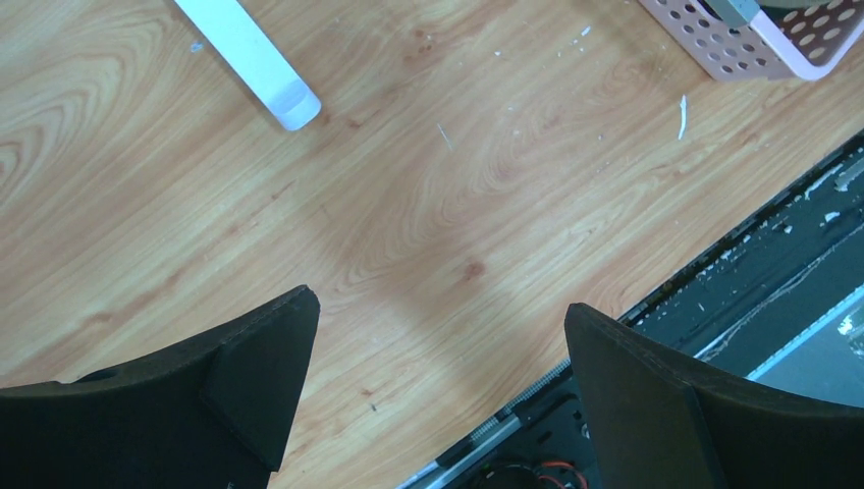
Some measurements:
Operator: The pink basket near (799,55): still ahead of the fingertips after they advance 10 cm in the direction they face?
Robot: yes
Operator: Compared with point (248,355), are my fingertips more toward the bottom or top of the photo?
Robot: top
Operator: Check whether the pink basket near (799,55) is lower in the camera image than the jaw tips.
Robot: no
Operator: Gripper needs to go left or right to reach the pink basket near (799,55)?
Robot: right
